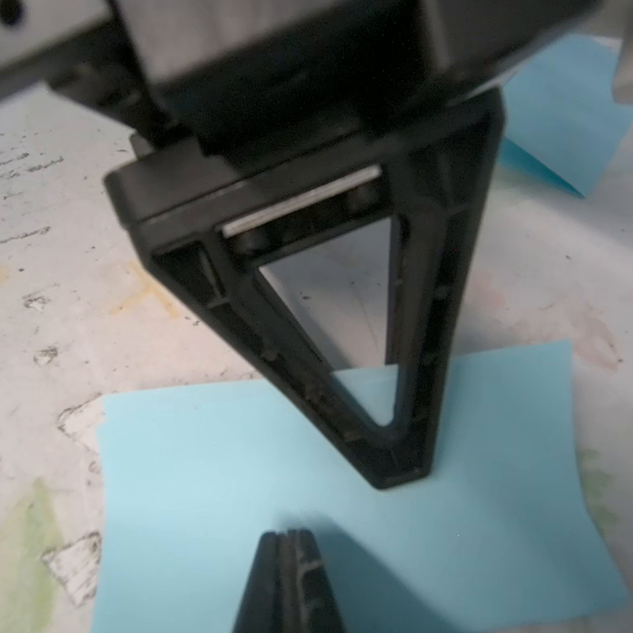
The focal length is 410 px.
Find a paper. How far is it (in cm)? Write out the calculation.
Location: (466, 551)
Endpoints: (103, 538), (579, 482)
Apparent span = √((579 - 103)² + (538 - 482)²) = 479 px
True span ≈ 12.5 cm
Depth = focal length × true span / apparent span = 410 × 12.5 / 479 = 10.7 cm
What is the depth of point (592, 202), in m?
0.168
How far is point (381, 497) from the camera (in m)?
0.106
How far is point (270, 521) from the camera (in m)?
0.105
